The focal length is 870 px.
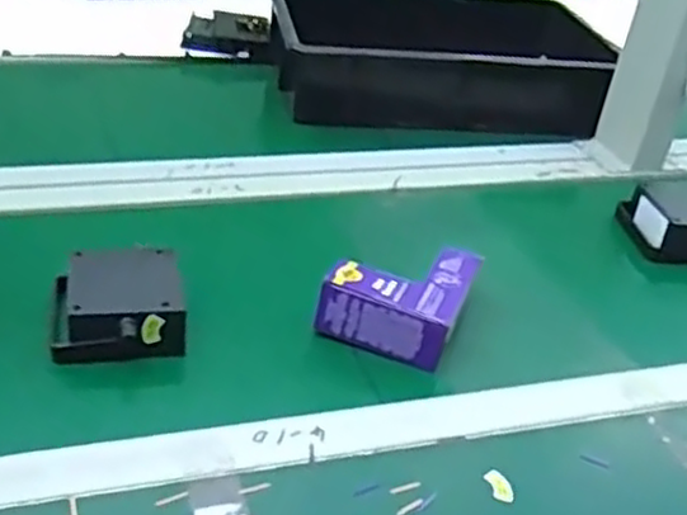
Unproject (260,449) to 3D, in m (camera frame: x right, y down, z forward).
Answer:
(-0.051, 0.118, 0.527)

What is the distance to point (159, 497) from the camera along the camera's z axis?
0.484 metres

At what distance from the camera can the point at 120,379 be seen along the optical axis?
0.595 meters

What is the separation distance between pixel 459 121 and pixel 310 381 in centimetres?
47.2

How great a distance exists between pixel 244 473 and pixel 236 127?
29.20 inches

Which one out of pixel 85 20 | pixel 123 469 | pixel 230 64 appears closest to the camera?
pixel 123 469

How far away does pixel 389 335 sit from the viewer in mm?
622

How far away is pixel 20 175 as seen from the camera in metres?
0.747

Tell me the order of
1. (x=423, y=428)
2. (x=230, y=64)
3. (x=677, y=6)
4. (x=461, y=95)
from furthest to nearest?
(x=230, y=64) > (x=461, y=95) > (x=677, y=6) > (x=423, y=428)

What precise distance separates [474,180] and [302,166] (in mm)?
174

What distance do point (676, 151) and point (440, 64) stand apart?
11.16 inches

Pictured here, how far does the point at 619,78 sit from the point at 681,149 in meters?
0.124

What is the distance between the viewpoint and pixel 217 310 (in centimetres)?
62.0

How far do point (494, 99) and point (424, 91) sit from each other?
0.084 metres

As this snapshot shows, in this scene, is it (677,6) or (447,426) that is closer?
(447,426)

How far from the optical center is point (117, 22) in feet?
4.219

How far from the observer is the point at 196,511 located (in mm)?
478

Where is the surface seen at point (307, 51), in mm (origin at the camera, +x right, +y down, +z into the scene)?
(-38, -216, 914)

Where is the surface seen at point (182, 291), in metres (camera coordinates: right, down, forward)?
(-0.116, 0.024, 0.619)

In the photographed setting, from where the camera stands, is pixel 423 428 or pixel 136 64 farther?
pixel 136 64

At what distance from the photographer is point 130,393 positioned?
601mm

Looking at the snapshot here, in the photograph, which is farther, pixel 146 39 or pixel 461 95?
pixel 146 39

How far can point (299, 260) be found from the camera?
67.4cm
